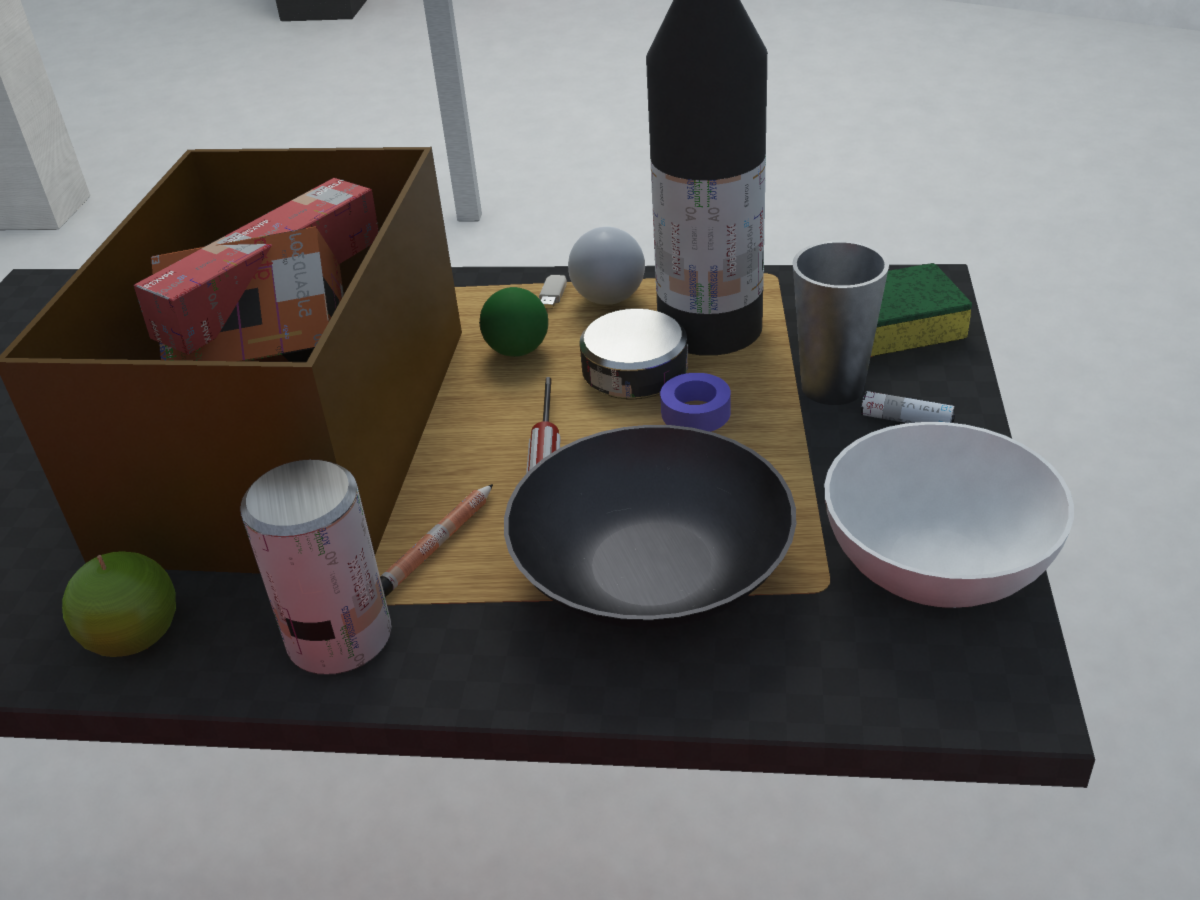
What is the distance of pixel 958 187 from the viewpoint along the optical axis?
2.48m

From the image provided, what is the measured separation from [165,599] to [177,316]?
0.18 metres

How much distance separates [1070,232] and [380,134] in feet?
5.17

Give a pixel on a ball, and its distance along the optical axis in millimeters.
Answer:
(513,321), 962 millimeters

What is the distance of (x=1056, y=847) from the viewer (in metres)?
1.28

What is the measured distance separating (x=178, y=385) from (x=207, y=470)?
66mm

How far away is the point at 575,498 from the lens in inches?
32.41

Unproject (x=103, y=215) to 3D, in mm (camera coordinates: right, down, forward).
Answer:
(-1086, -513, 2641)

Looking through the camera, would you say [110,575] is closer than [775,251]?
Yes

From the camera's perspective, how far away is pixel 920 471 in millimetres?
812

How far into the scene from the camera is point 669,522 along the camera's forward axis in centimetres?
82.1

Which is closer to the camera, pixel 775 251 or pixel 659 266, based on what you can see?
pixel 659 266

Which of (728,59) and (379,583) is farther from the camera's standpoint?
(728,59)

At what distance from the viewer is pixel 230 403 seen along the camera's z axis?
724 mm

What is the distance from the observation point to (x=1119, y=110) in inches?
106.86

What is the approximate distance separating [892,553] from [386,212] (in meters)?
0.48

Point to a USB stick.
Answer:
(553, 290)

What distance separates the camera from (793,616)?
0.75 metres

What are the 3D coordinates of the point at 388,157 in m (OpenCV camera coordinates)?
(-0.164, -0.227, 0.937)
